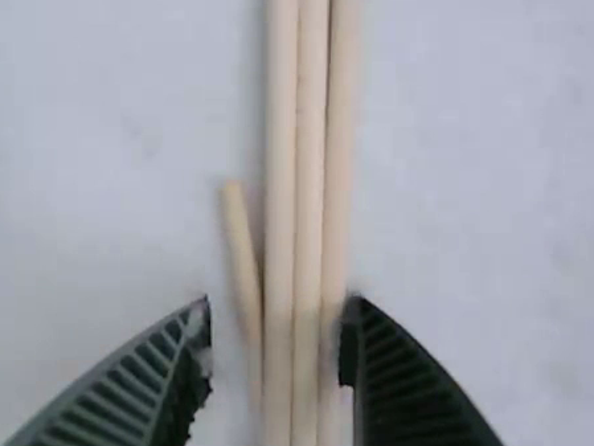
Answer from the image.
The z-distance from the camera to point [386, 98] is 0.13 m.
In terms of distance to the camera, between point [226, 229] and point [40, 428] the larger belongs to point [226, 229].
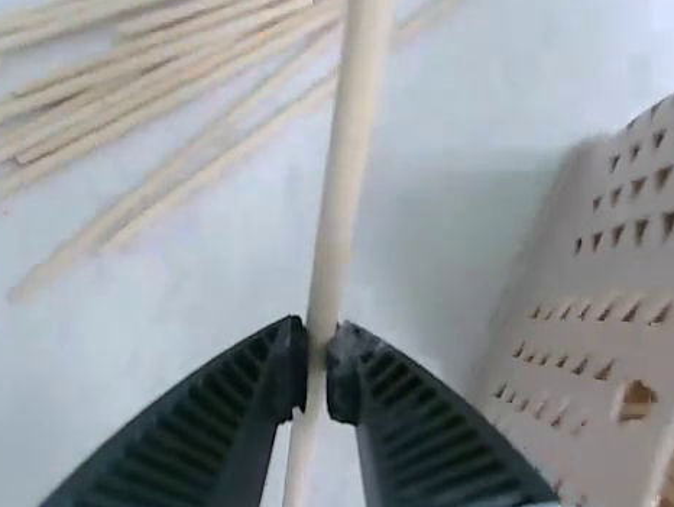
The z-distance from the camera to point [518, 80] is 0.29 m.
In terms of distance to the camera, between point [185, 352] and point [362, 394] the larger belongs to point [185, 352].
